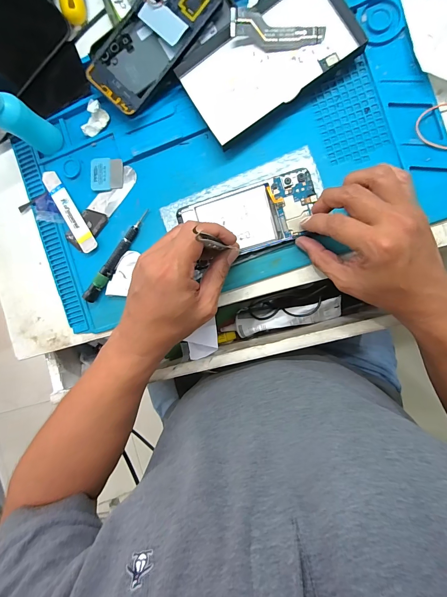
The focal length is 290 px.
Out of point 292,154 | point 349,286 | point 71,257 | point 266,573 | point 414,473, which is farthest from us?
point 71,257

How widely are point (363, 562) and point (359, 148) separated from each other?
14.18 inches

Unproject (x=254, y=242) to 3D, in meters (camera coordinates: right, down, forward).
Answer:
(0.035, -0.062, 0.330)

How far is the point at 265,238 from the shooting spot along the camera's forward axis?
1.077ft

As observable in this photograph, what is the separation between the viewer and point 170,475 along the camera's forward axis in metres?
0.277

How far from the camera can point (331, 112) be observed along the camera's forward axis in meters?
0.326

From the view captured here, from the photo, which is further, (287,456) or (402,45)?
(402,45)

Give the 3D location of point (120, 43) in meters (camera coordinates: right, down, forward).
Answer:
(-0.118, -0.292, 0.337)

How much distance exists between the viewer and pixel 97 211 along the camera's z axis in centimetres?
36.5

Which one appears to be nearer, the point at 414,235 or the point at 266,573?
the point at 266,573

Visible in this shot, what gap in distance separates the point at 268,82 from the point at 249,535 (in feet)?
1.366

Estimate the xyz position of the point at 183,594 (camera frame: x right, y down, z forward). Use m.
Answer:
(-0.024, 0.178, 0.177)

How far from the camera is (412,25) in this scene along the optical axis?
30.6 centimetres

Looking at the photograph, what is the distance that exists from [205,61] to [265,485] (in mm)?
428

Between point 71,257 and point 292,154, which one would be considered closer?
point 292,154

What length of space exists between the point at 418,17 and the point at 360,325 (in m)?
0.329

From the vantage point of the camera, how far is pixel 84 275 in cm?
37.1

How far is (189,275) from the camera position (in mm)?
257

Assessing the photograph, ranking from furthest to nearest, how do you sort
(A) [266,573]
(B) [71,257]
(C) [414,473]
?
(B) [71,257], (C) [414,473], (A) [266,573]

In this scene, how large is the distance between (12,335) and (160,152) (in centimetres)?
30.9

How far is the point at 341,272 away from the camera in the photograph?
0.288 metres

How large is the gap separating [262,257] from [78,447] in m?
0.282

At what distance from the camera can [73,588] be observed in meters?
0.210
